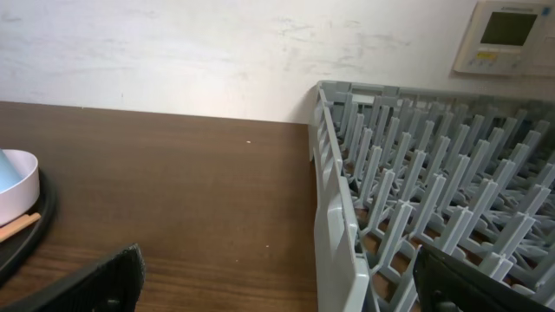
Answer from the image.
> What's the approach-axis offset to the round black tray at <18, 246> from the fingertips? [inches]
Approx. 5.9 in.
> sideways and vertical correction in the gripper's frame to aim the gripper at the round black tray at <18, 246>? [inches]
Left 10.5 in, then down 5.3 in.
